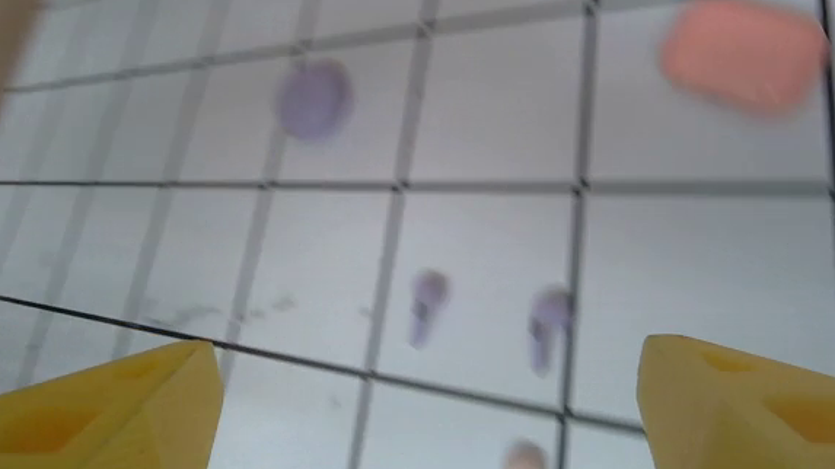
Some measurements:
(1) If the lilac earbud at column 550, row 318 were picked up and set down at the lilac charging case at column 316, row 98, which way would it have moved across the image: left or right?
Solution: Left.
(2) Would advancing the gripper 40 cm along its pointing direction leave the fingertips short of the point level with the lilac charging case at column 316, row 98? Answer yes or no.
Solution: No.
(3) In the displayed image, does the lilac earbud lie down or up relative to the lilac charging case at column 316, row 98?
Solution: Down.
